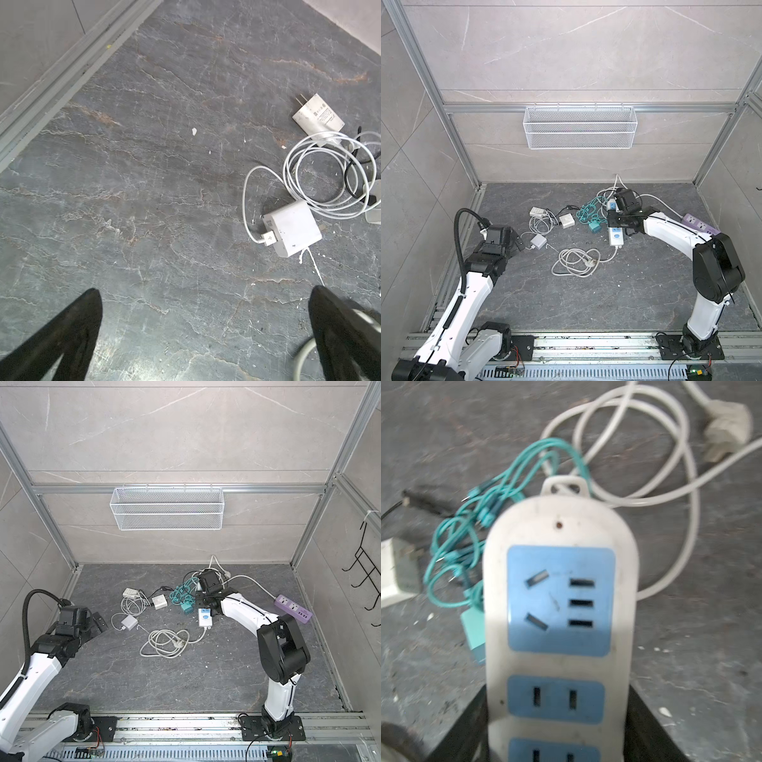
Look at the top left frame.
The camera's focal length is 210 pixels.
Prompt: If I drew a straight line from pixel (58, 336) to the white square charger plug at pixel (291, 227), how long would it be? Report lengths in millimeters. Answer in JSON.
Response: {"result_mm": 230}

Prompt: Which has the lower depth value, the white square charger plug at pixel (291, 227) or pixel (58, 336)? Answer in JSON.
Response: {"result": "pixel (58, 336)"}

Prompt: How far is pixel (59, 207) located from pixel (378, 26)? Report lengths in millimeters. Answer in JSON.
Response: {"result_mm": 577}

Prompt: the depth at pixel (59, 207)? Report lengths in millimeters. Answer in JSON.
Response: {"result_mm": 248}

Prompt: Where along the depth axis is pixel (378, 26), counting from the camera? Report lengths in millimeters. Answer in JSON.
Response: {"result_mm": 348}

